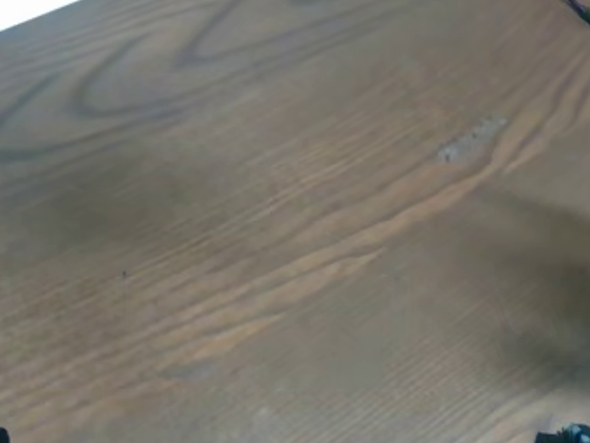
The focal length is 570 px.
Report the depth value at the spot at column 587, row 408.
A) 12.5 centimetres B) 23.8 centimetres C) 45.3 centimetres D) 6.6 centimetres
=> C) 45.3 centimetres
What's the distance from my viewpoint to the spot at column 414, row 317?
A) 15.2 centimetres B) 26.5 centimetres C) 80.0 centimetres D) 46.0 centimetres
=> D) 46.0 centimetres
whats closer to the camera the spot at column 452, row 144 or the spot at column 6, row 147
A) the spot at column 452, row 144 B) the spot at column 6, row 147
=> B) the spot at column 6, row 147
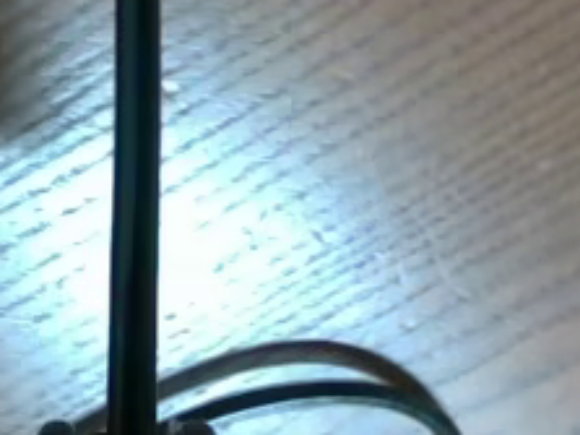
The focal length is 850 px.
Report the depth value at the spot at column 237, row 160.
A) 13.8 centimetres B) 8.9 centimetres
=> A) 13.8 centimetres
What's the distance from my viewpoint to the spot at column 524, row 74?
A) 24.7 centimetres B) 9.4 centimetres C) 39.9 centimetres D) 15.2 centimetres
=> D) 15.2 centimetres
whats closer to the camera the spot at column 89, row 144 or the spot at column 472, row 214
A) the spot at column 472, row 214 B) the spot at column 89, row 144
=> B) the spot at column 89, row 144
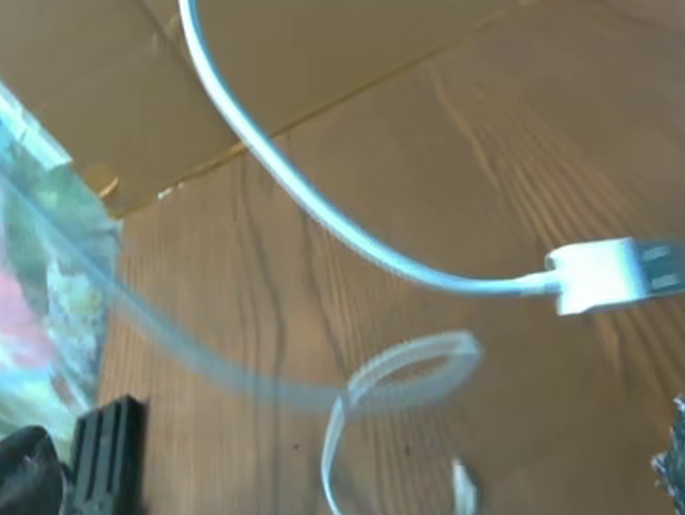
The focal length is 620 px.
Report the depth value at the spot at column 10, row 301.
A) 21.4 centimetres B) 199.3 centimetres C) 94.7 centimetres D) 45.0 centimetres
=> C) 94.7 centimetres
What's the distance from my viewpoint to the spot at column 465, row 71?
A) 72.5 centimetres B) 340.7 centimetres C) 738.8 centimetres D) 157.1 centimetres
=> A) 72.5 centimetres
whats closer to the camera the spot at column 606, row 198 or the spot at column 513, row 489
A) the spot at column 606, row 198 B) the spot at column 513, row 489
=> B) the spot at column 513, row 489
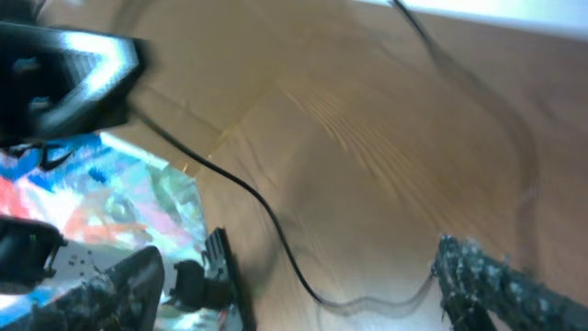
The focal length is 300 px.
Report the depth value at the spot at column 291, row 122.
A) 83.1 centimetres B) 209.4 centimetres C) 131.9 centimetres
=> A) 83.1 centimetres
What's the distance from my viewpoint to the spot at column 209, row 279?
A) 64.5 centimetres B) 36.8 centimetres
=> A) 64.5 centimetres
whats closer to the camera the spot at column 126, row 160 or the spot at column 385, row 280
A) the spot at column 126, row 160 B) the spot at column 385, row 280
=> B) the spot at column 385, row 280
